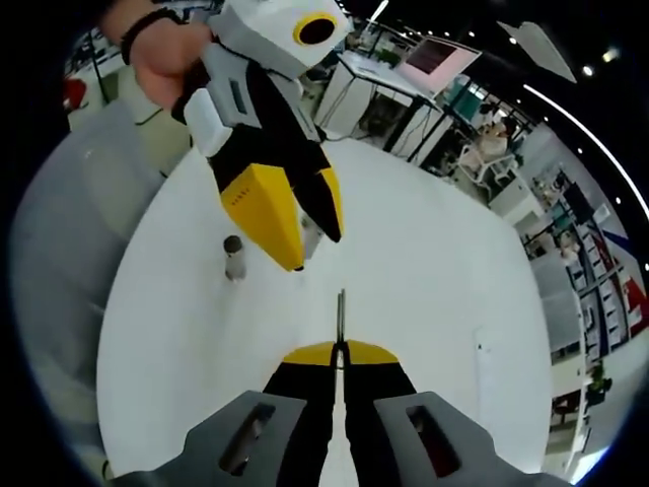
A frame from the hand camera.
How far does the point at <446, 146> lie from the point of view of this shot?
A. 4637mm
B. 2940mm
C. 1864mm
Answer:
C
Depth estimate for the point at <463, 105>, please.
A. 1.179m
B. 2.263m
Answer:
A
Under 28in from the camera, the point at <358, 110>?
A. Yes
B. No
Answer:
B
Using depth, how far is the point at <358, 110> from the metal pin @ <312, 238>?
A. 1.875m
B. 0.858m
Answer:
A
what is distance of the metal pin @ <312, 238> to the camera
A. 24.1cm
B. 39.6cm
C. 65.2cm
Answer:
A
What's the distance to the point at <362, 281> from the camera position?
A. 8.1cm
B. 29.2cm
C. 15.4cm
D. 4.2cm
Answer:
B
